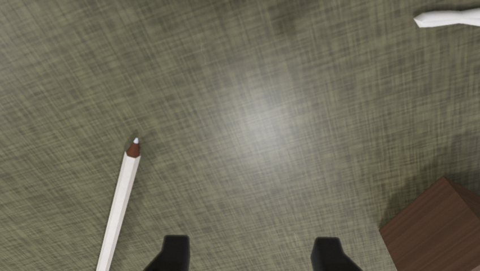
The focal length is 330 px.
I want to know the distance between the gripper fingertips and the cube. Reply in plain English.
The gap is 0.136 metres.
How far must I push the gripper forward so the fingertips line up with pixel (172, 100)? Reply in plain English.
0.083 metres or so.
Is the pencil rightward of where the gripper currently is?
no
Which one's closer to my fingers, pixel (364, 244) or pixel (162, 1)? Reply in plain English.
It would be pixel (162, 1).
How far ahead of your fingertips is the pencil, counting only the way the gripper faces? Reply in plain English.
Estimated 0.074 metres.
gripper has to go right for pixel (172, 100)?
no
